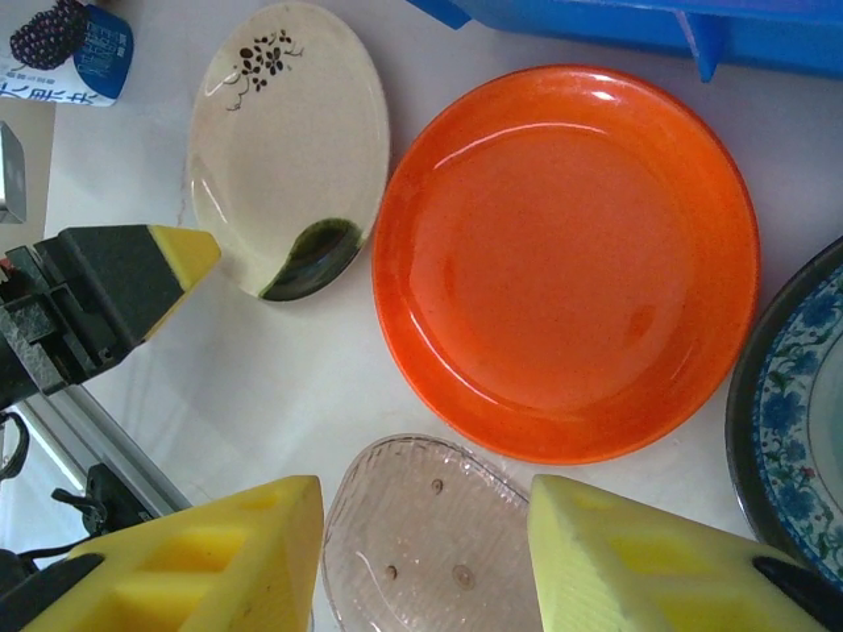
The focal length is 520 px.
<question>Suppose the image were accidentally flipped left-to-right. On which side of centre would the blue plastic bin near (794, 36) then be, left or right?
A) right
B) left</question>
<answer>B</answer>
<question>If arms enter from the left and right edges of the photo and the nearer arm always does the grasp, should the left arm take the beige plate near (287, 157)?
A) no
B) yes</question>
<answer>B</answer>
